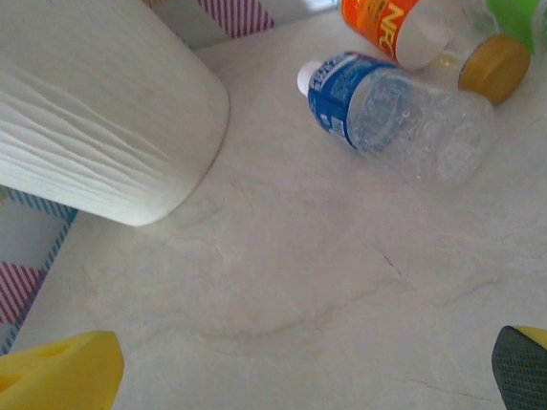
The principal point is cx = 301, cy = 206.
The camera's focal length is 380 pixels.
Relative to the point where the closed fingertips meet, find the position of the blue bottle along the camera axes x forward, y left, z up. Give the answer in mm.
[148, -51, 97]
